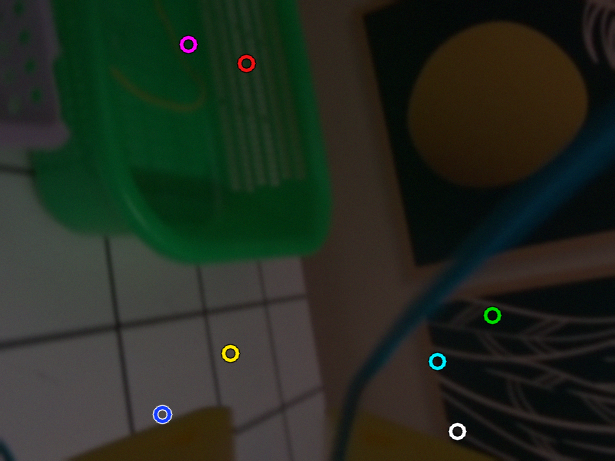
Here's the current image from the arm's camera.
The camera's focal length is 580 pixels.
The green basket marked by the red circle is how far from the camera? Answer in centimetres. 51.3
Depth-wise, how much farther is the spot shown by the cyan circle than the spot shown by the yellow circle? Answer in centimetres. 15.3
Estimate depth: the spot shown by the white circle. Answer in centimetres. 62.8
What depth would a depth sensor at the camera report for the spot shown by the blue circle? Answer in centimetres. 39.7
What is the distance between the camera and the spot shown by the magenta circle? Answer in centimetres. 51.1
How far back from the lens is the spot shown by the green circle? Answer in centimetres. 61.9
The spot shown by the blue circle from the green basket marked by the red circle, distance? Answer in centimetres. 30.6
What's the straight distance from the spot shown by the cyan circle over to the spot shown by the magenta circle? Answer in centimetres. 41.9
